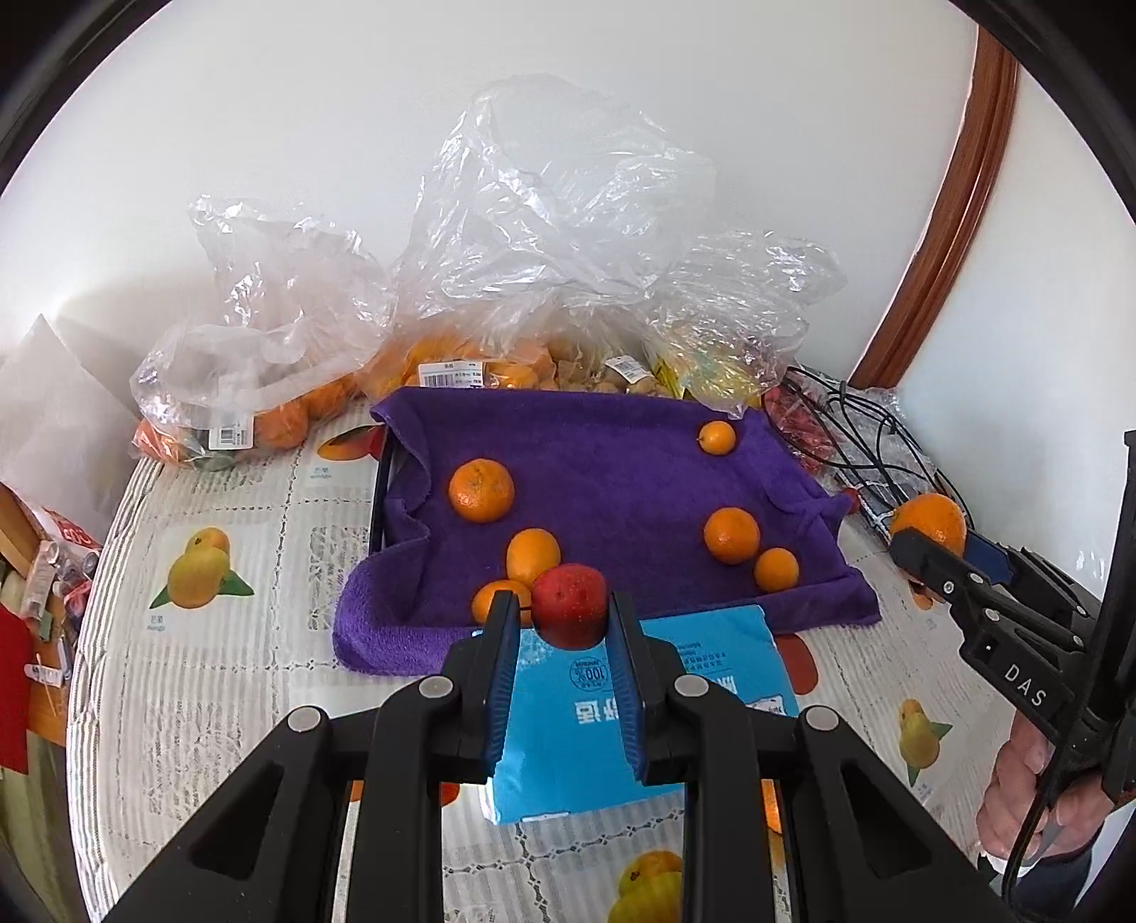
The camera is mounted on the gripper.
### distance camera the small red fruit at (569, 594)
Approximately 11.3 centimeters.

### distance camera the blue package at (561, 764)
Approximately 14.7 centimeters.

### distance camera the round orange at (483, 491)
Approximately 27.1 centimeters.

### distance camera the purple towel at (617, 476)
Approximately 34.7 centimeters.

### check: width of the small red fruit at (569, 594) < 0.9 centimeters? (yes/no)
No.

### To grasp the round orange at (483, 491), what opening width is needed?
Approximately 4.3 centimeters.

